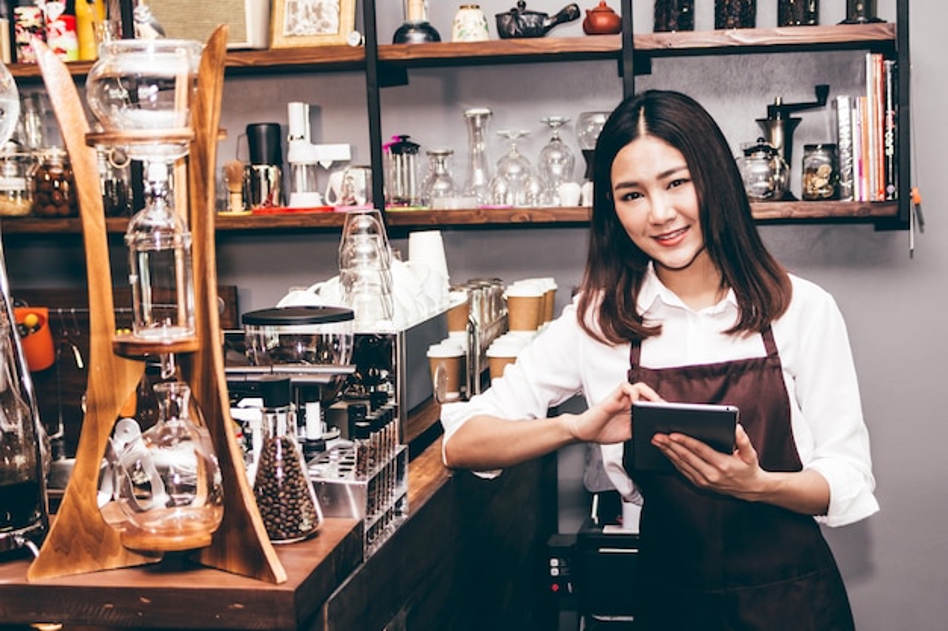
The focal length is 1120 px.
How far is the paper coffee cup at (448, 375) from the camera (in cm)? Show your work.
Edge pixels: (443, 340), (454, 402)
Real size ≈ 14.5 cm
Size in pixels = √((454 - 443)² + (402 - 340)²) = 63 px
Distance = focal length × real size / size in pixels = 1120 × 14.5 / 63 = 257.8 cm
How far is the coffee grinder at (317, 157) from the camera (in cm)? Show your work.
Edge pixels: (307, 103), (307, 208)
Real size ≈ 31.4 cm
Size in pixels = 208 - 103 = 105 px
Distance = focal length × real size / size in pixels = 1120 × 31.4 / 105 = 334.9 cm
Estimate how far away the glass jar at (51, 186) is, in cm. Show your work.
Edge pixels: (51, 147), (55, 217)
Real size ≈ 21.2 cm
Size in pixels = √((55 - 51)² + (217 - 147)²) = 70 px
Distance = focal length × real size / size in pixels = 1120 × 21.2 / 70 = 339.2 cm
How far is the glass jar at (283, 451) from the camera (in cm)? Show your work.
Edge pixels: (262, 380), (299, 542)
Real size ≈ 22.2 cm
Size in pixels = √((299 - 262)² + (542 - 380)²) = 166 px
Distance = focal length × real size / size in pixels = 1120 × 22.2 / 166 = 149.8 cm
